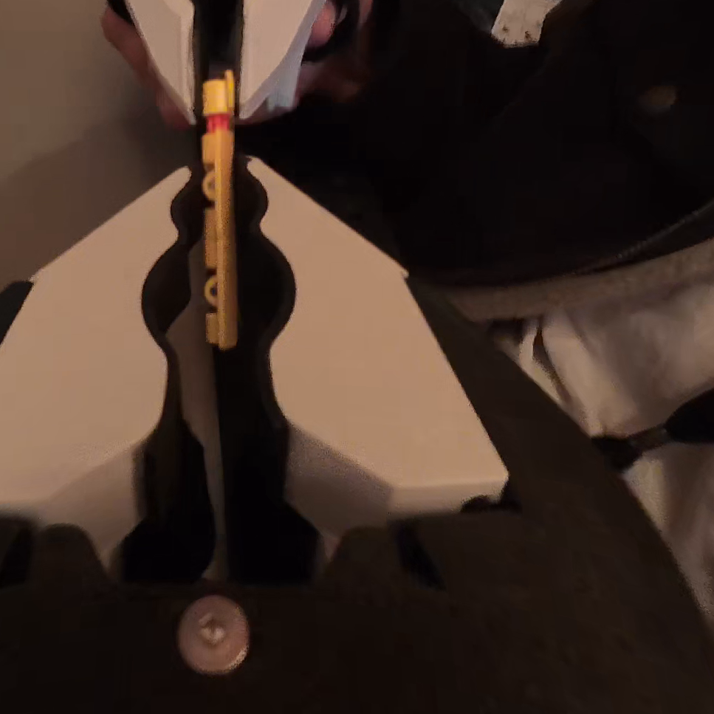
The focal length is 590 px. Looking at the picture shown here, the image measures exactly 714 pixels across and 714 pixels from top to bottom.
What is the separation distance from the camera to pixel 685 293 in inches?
11.33

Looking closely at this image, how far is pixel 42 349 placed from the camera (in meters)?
0.076

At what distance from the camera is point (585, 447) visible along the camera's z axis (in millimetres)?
81

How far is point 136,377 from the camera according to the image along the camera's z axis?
0.250 ft

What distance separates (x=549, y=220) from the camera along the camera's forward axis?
31.4 cm

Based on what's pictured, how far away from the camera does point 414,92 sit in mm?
324

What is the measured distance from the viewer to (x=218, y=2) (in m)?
0.168

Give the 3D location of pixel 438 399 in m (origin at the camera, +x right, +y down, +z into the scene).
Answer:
(0.009, 0.004, 0.082)

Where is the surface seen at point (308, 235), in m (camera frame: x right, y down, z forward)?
(-0.009, -0.022, 0.104)

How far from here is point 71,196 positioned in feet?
0.690

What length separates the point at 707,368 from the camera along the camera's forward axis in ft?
0.911

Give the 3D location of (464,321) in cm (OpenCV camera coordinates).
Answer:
(1.5, -0.7, 9.4)
